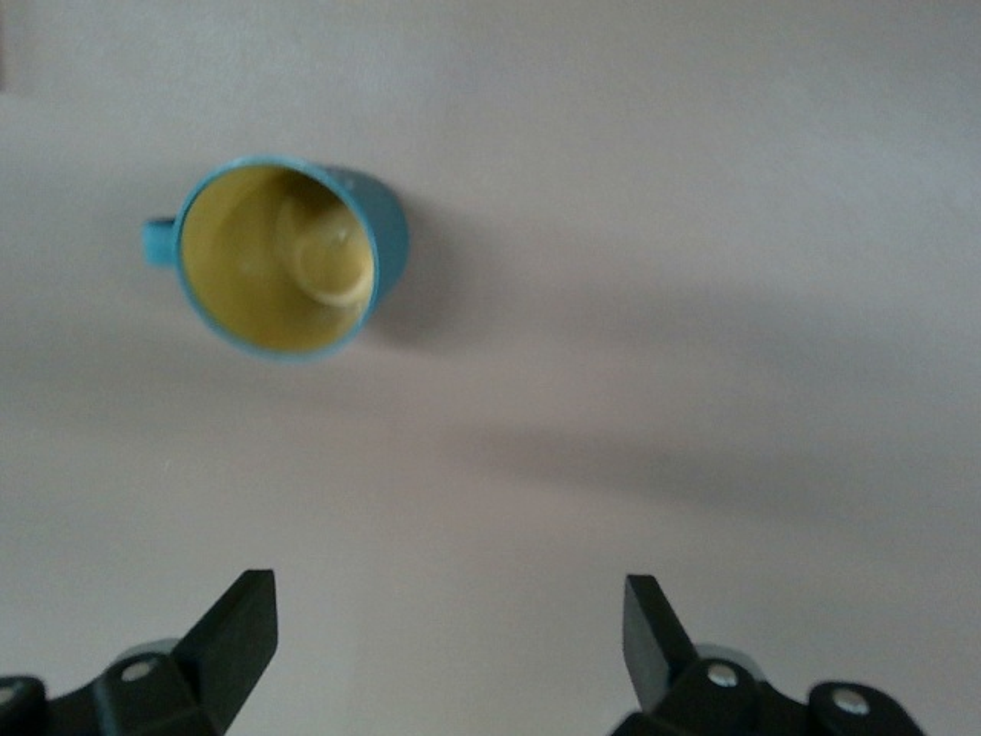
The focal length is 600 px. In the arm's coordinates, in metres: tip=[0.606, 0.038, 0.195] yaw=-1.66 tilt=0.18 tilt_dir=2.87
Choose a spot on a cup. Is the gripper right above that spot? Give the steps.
Cup: at (284, 246)
Going straight down, the gripper lands at: (483, 374)
Gap right in the picture ≈ -0.109 m
Gap up in the picture ≈ 0.076 m
Picture right, in the arm's axes = (cos(yaw), sin(yaw)) = (cos(-1.66), sin(-1.66)) = (-0.089, -0.996)
Picture up, in the arm's axes = (-sin(yaw), cos(yaw)) = (0.996, -0.089)
Move = gap right · picture right + gap up · picture up = -0.109 · (-0.089, -0.996) + 0.076 · (0.996, -0.089) = (0.085, 0.102) m
Target = tip + move = (0.606, 0.038) + (0.085, 0.102) = (0.691, 0.140) m
Distance to move = √(0.085² + 0.102²) = 0.133 m
Lined up (within 0.02 m)? 0.133 ≥ 0.02, so no
